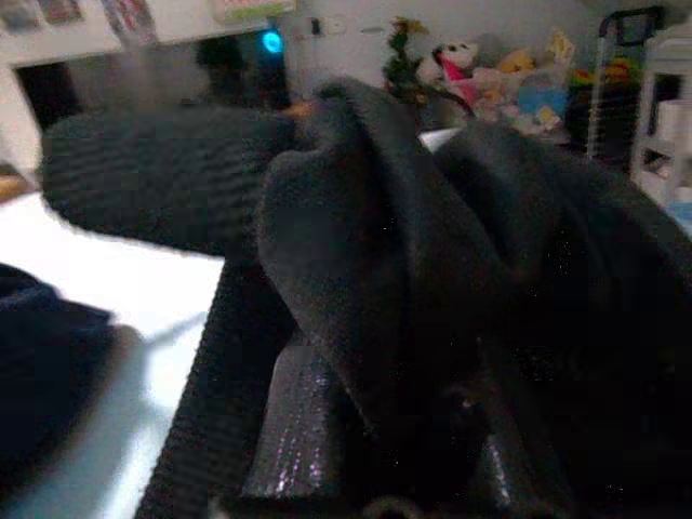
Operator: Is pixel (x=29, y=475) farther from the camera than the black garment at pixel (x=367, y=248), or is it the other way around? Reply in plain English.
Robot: Pixel (x=29, y=475), by depth.
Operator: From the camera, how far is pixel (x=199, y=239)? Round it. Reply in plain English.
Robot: Roughly 6 centimeters.
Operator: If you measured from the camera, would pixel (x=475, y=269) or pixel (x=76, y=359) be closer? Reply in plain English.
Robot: Pixel (x=475, y=269), it seems.
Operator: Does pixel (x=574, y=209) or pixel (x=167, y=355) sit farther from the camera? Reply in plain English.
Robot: The farther one is pixel (x=167, y=355).
